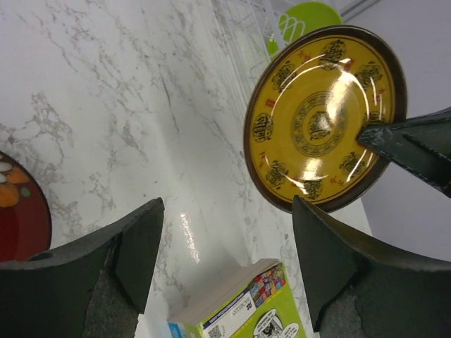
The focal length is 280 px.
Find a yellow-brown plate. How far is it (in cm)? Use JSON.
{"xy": [335, 82], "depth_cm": 22.1}
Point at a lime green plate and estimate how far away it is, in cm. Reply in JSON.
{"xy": [313, 15], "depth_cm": 52.8}
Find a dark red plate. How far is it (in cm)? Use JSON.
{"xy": [25, 222], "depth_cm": 22.7}
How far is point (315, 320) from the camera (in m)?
0.108
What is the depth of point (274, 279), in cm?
32.4
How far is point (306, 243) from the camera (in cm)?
12.0
